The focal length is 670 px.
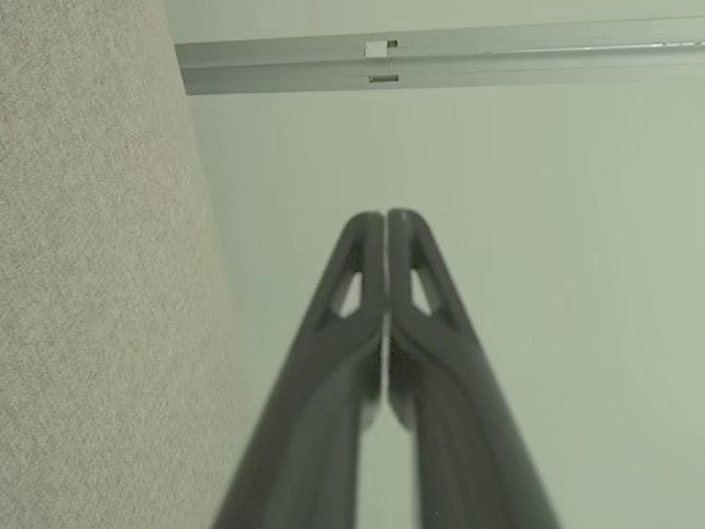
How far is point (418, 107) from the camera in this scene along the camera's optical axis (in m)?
0.758

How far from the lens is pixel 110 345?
0.308 meters

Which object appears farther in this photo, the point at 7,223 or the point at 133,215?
the point at 133,215

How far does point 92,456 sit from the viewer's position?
11.56 inches

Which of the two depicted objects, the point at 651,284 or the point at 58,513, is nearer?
the point at 58,513

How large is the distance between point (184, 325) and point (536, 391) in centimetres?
73.6

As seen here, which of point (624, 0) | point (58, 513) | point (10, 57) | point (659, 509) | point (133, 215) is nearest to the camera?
point (10, 57)

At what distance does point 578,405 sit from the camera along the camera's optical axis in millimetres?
1024

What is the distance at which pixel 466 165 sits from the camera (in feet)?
2.619

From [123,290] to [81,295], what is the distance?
0.127ft

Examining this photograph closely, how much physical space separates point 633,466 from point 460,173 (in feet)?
2.030

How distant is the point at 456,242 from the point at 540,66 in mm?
258

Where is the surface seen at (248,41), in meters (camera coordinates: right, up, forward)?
(-0.118, 0.253, 0.724)

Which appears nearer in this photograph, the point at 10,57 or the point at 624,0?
the point at 10,57

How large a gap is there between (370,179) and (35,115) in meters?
0.599

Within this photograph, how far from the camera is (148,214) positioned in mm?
350

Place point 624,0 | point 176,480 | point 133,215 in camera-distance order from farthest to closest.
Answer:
point 624,0
point 176,480
point 133,215

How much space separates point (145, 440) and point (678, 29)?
648 mm

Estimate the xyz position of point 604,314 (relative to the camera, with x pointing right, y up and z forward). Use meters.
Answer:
(0.349, -0.068, 0.917)

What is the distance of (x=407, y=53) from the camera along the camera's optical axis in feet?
2.349

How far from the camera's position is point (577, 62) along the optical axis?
2.279ft

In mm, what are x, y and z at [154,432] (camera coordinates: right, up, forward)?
(-104, -88, 360)

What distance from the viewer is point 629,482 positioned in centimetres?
111.9
